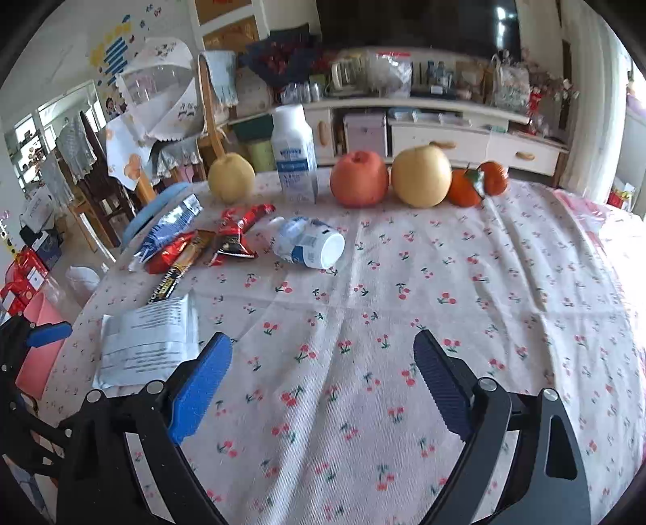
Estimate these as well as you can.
* **far object pixel (381, 226) vs pixel (198, 149):** pixel (198, 149)
* **far object pixel (366, 91) vs pixel (222, 361):** pixel (366, 91)
* **far object pixel (352, 227) vs pixel (441, 426):** pixel (352, 227)
* **true distance pixel (198, 149) to pixel (366, 91):** 97.3 centimetres
* **pixel (259, 147) depth from viewpoint:** 134.3 centimetres
